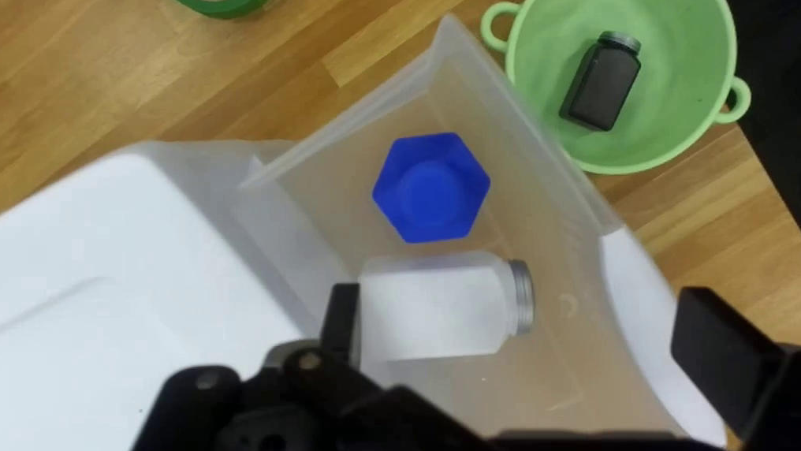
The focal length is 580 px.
Edge to edge, the black bottle located at (605, 84) spans 0.04 m.
The nearer to the camera, of the lime-green bowl and the grey-capped white seasoning bottle located at (433, 308), is the grey-capped white seasoning bottle.
The real-world length of the black bottle located at (605, 84) comes to approximately 0.07 m.
The table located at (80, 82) and the open drawer located at (554, 374) are 0.44 m apart.
Between the open drawer and the black bottle located at (605, 84), the one that lies farther from the camera is the black bottle.
